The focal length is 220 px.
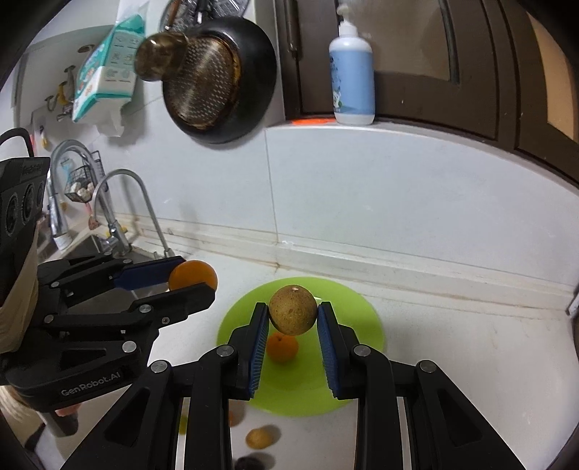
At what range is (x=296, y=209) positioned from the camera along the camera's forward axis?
35.8 cm

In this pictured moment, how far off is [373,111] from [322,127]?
0.075m

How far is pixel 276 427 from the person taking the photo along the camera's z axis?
0.616 feet

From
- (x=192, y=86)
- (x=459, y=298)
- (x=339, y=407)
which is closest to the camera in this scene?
(x=339, y=407)

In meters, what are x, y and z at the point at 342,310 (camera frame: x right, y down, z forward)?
(0.072, 0.089, 0.308)

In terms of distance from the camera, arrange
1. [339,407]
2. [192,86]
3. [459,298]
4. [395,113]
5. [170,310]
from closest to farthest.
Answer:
[170,310] < [339,407] < [192,86] < [395,113] < [459,298]

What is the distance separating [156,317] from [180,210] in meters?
0.442

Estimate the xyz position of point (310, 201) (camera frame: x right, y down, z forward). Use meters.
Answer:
(0.027, -0.073, 0.340)

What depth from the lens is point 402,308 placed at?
311mm

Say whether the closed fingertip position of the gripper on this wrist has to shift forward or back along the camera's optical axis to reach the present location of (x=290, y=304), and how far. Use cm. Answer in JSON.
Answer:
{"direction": "back", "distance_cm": 2.2}

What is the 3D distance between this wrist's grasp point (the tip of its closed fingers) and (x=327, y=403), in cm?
15.1

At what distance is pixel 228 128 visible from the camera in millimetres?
286

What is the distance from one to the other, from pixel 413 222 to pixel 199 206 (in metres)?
0.407

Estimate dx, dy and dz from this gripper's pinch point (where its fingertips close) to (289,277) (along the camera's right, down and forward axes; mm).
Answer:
(-7, 14, 268)

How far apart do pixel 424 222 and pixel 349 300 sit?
161 millimetres

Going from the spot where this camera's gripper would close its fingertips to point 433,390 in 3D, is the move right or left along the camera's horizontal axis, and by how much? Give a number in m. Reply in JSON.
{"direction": "right", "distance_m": 0.042}

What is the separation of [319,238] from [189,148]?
298 millimetres

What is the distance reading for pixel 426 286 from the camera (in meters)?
0.323

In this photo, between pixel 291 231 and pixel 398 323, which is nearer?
pixel 398 323

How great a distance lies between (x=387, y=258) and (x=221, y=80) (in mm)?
365

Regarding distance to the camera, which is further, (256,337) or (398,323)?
(398,323)

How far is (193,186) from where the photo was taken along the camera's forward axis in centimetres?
41.3

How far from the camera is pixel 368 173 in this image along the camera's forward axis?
0.280 metres

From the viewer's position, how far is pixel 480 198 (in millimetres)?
225

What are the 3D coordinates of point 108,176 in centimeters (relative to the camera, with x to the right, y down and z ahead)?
(-29.4, -11.6, 25.1)

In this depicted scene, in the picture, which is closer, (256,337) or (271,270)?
(256,337)

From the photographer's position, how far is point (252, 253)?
435mm
